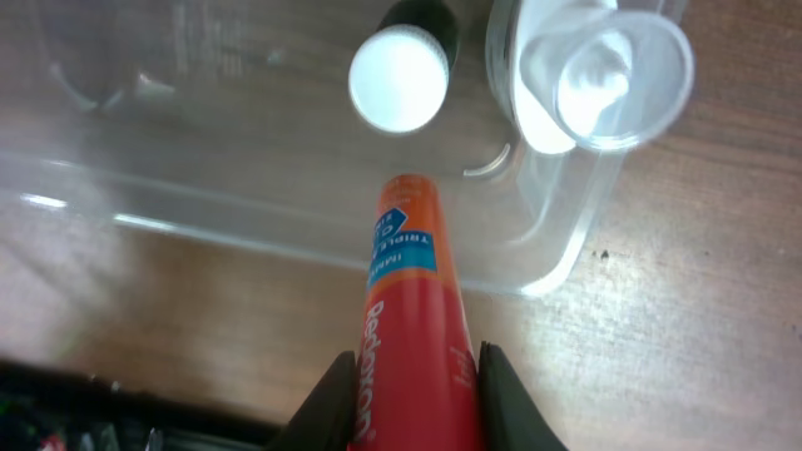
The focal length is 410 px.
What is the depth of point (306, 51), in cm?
23.1
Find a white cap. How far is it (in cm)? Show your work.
Location: (399, 64)
Endpoints: (350, 78), (447, 78)
Size in the image = 447 - 350 = 97 px
Actual size ≈ 2.9 cm
Distance = focal length × actual size / size in the image = 410 × 2.9 / 97 = 12.3 cm
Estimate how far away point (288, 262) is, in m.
0.30
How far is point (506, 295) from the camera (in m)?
0.29
